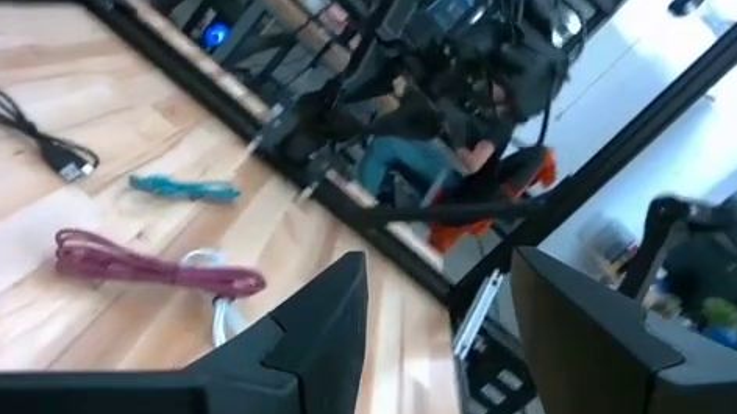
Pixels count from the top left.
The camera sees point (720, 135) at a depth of 368.2 cm.
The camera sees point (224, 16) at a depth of 253.5 cm.
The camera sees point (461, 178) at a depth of 204.0 cm.
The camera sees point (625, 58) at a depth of 400.3 cm.
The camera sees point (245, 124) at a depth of 77.1 cm.
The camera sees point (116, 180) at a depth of 49.5 cm.
